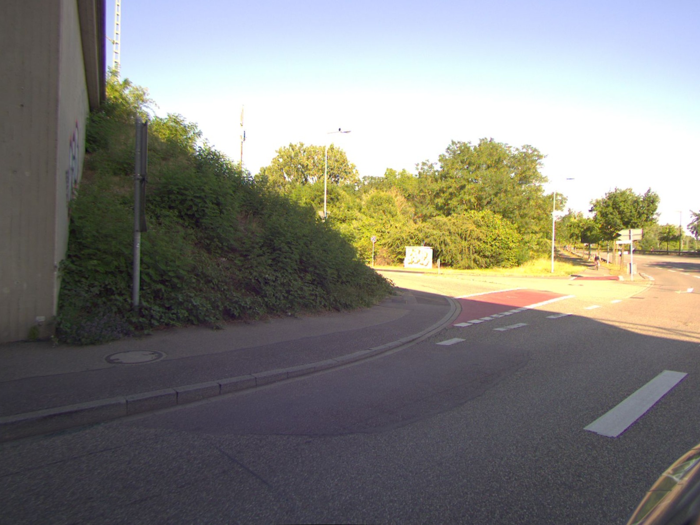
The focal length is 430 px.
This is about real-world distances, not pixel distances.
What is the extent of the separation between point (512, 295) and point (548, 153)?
4060 cm

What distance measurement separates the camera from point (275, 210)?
11132mm

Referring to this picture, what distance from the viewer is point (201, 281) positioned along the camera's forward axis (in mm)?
8378

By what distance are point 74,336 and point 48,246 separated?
132 cm

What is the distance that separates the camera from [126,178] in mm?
11949

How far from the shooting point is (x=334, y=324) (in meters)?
8.38

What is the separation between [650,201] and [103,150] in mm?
45652

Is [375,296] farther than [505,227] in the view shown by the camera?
No

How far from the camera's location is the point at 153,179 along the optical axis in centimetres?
1080

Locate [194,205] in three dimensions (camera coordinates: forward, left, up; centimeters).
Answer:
(1062, 389, 136)

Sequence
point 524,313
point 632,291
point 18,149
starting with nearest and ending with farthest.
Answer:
point 18,149, point 524,313, point 632,291

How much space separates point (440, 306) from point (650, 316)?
5296mm

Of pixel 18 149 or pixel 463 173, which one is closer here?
pixel 18 149

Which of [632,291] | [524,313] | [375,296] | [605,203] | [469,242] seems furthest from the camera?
[605,203]

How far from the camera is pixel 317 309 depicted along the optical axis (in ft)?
32.8

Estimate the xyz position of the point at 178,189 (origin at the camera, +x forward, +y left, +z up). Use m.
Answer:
(10.73, 4.34, 1.78)

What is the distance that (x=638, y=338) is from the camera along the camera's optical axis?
8575 mm

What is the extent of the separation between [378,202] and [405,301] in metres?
38.6

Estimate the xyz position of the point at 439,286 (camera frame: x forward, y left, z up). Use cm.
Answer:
(1926, -387, -102)

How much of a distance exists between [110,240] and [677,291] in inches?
893

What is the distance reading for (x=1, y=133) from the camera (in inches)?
223

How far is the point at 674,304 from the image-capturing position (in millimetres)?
14992

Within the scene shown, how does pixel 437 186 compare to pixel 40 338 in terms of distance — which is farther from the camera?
pixel 437 186
